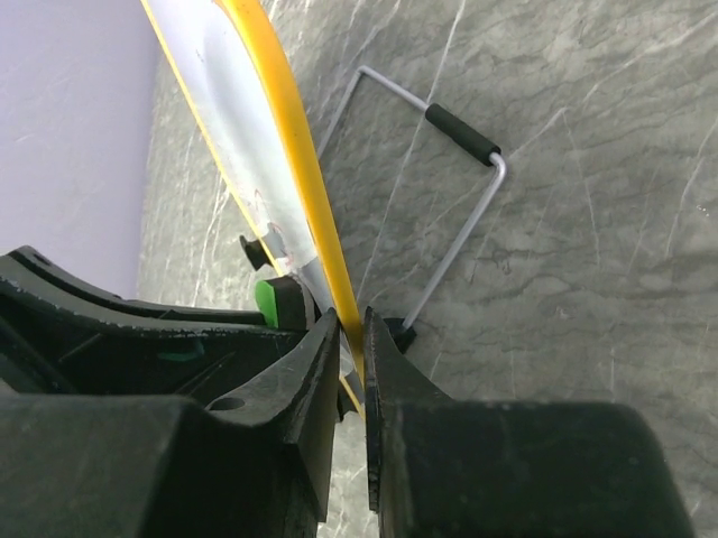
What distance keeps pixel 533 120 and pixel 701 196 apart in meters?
0.076

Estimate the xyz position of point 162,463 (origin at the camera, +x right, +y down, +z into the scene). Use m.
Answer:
(-0.014, 0.014, 0.030)

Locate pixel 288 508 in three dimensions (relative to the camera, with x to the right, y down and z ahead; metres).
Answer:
(-0.011, 0.034, 0.062)

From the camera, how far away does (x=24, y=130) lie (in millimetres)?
694

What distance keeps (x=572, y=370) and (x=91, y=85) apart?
0.869 metres

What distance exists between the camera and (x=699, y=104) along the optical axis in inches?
5.90

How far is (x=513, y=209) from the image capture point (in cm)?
20.3

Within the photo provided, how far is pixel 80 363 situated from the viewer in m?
0.149

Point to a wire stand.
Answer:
(462, 135)

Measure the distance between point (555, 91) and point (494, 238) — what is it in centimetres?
6.9

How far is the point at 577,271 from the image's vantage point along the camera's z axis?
0.178 metres

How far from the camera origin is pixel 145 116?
2.609 feet

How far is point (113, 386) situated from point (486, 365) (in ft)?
0.513

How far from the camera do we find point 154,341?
0.531ft

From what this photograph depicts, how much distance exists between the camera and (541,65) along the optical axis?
19.7cm

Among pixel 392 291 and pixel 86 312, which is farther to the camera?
pixel 392 291

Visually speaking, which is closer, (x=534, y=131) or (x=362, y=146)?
(x=534, y=131)

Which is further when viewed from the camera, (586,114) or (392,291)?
(392,291)
